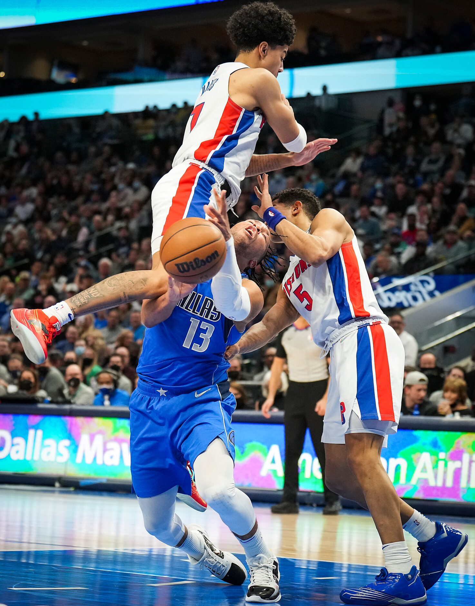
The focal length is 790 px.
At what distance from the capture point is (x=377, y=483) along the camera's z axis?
429 centimetres

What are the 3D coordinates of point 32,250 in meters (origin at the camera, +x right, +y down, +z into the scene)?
(-5.06, -1.29, 19.47)

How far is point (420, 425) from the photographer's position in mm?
8992

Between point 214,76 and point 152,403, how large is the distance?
208cm

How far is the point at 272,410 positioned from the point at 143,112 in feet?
45.6

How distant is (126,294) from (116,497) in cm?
621

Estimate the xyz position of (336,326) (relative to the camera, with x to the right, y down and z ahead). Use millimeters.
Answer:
(583, 138, 4656)

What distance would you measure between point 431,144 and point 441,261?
488cm

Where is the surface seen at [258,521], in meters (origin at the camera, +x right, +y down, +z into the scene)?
(0.22, 2.23, 8.08)

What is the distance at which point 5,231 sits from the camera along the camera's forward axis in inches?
795

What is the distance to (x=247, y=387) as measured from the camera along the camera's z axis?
1187 centimetres

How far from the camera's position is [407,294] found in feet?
43.7

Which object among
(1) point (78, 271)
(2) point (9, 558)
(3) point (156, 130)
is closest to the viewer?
(2) point (9, 558)

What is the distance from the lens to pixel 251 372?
510 inches

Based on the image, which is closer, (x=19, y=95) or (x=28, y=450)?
(x=28, y=450)

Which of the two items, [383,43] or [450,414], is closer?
[450,414]

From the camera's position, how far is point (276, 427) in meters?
9.66

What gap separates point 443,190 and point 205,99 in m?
11.4

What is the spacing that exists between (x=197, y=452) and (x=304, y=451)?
573 centimetres

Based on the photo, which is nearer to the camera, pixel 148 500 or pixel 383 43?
pixel 148 500

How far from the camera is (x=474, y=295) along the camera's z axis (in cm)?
1295

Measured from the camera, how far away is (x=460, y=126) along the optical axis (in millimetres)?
17031

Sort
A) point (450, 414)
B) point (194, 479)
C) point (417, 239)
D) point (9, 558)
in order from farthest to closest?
point (417, 239) → point (450, 414) → point (9, 558) → point (194, 479)
